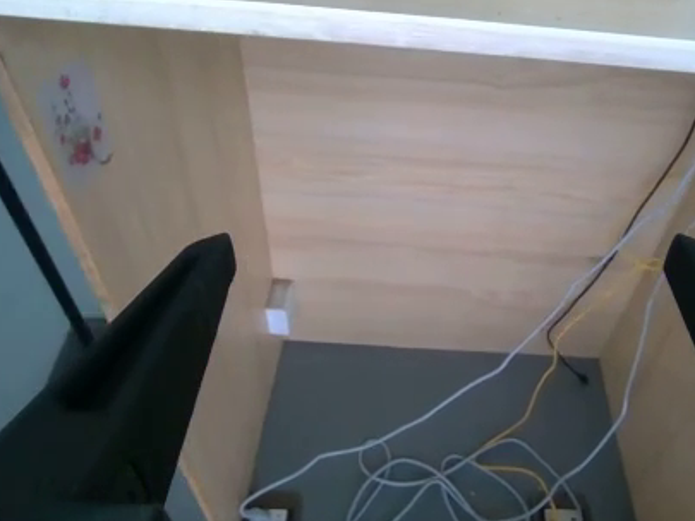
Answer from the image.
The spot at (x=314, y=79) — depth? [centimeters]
90 centimetres

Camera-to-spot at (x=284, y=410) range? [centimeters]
124 centimetres

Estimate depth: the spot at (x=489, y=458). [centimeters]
116 centimetres

